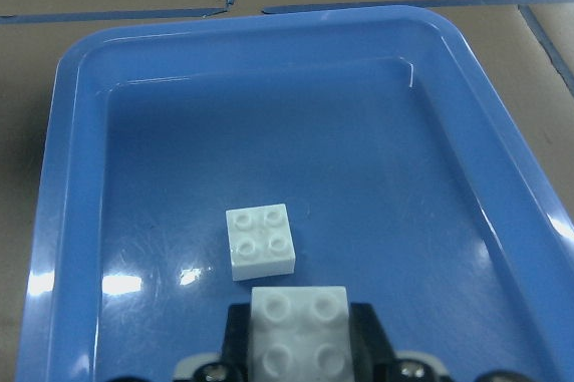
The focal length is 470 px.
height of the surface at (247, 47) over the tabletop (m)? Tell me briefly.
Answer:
Its height is 0.018 metres.
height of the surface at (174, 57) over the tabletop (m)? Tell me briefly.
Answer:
It's 0.016 metres up.
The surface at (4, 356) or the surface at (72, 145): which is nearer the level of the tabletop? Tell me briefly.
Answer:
The surface at (4, 356) is lower.
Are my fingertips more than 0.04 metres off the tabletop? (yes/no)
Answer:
Yes.
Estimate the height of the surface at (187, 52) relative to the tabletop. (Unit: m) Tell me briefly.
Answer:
It's 0.019 metres up.
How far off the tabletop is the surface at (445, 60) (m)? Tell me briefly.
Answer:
Its height is 0.026 metres.
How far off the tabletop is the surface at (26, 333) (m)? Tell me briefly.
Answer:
Its height is 0.031 metres.
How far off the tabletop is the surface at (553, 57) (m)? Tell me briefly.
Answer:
It's 0.000 metres up.
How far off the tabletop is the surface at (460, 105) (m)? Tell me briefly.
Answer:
It's 0.021 metres up.
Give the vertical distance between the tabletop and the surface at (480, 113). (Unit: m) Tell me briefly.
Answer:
Its height is 0.030 metres.
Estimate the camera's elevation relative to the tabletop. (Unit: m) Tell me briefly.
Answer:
The camera is at 0.236 metres.
